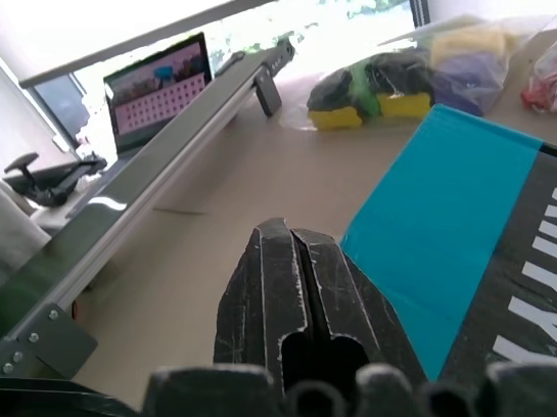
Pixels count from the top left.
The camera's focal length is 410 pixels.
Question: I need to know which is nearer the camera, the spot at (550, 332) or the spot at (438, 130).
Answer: spot at (550, 332)

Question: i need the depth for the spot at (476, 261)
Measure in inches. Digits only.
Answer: 5.3

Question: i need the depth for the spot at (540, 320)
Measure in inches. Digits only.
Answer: 5.0

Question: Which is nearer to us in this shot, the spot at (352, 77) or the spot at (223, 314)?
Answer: spot at (223, 314)

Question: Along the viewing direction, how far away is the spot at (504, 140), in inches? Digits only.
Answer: 6.5

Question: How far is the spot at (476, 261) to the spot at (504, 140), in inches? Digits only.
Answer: 2.4

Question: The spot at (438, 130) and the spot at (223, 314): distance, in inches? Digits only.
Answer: 5.6

